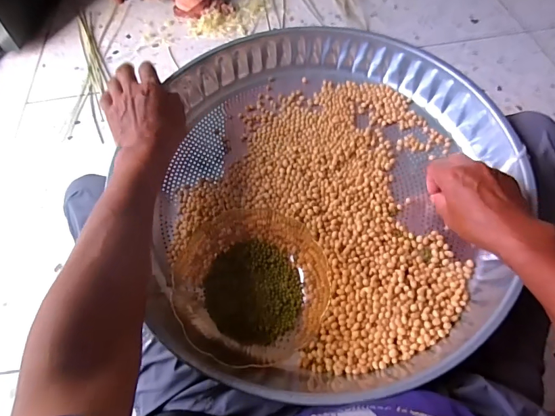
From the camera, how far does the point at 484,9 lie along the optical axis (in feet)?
4.756

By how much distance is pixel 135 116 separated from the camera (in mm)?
464

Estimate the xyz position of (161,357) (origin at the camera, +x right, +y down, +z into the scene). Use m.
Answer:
(-0.127, 0.163, 0.411)

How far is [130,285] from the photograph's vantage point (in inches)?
13.37

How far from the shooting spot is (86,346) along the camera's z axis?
272mm

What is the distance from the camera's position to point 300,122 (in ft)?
1.854

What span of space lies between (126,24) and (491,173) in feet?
5.207

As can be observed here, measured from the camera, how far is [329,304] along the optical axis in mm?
436

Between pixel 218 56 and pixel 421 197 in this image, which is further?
pixel 218 56

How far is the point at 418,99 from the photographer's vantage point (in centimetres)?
56.9

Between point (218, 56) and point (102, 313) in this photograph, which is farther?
point (218, 56)

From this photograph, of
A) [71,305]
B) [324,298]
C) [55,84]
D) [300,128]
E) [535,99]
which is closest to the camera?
[71,305]

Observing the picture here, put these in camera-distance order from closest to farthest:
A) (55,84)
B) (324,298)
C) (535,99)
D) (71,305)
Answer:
(71,305), (324,298), (535,99), (55,84)

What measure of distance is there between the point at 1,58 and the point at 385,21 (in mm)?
1479

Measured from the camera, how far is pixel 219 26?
1.465m

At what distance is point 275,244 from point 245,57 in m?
0.306

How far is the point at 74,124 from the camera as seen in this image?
4.031ft

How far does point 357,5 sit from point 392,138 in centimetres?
120.0

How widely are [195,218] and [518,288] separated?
37.1cm

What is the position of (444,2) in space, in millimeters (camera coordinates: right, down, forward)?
(659, -815, 1498)

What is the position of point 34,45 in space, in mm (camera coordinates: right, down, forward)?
(-977, -653, 1476)

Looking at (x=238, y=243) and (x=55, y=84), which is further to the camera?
(x=55, y=84)

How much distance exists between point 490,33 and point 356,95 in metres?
1.120
